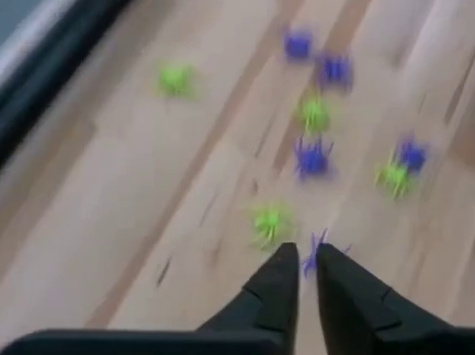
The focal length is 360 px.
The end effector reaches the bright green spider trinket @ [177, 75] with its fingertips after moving 7.5 centimeters to the left, 5.3 centimeters up and 14.4 centimeters forward.
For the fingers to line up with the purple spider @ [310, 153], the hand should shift 1.1 centimeters to the right.
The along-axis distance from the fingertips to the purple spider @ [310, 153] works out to 13.0 centimeters.
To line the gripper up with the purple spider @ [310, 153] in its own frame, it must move 0.5 centimeters up.
